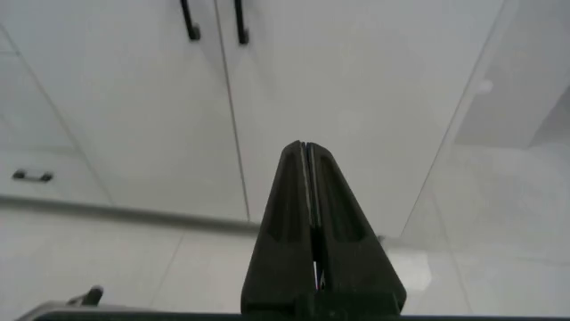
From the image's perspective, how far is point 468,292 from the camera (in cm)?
72.9

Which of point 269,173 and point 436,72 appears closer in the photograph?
point 436,72

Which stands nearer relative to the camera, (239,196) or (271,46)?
(271,46)

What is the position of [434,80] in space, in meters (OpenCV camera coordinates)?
(0.236, -0.122, 0.454)

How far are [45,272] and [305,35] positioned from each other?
0.899 m

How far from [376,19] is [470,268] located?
0.718 m

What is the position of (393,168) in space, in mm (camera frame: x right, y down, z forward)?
(218, 19, 579)

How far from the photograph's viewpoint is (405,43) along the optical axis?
0.424 metres

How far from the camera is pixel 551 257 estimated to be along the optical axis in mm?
795

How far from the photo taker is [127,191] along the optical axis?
746 mm

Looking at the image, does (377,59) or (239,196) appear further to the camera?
(239,196)

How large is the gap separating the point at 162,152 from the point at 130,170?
123mm

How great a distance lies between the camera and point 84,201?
2.656 ft

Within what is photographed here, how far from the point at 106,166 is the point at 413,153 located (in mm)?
688

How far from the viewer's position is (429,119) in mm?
501

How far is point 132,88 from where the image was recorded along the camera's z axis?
0.540 meters

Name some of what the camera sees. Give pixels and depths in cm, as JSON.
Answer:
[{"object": "white cupboard doors", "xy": [338, 71], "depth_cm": 46.5}]

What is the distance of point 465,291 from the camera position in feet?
2.397
